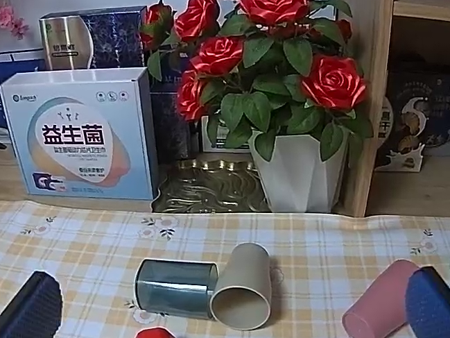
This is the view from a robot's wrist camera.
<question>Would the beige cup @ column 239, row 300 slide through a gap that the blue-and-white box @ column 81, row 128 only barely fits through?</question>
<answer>yes</answer>
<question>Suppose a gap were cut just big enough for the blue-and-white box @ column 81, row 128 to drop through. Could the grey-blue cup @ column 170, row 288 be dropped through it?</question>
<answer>yes</answer>
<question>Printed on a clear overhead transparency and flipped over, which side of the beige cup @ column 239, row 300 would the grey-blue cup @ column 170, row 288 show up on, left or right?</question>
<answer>right</answer>
